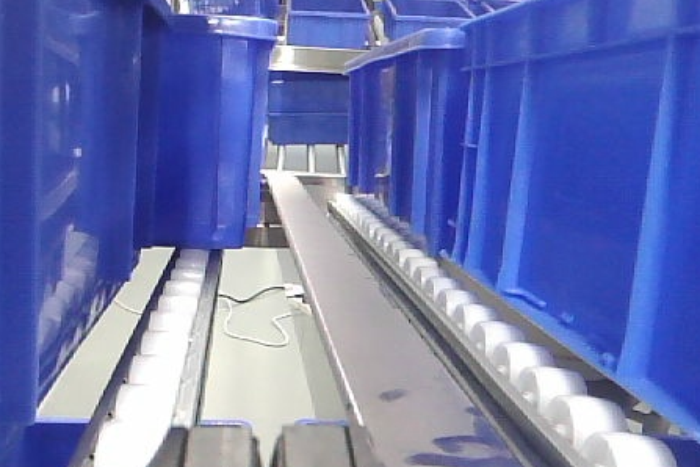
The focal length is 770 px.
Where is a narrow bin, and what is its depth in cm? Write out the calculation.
Pixel: (213, 104)
Endpoints: (199, 247), (221, 18)
Size in pixels = sqrt((221 - 199)^2 + (247 - 18)^2) = 230 px
Physical size: about 16.9 cm
Distance from the camera = focal length * physical size / size in pixels = 770 * 16.9 / 230 = 56.6 cm
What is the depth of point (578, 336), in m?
0.348
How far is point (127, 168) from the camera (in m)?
0.404
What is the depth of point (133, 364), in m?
0.387
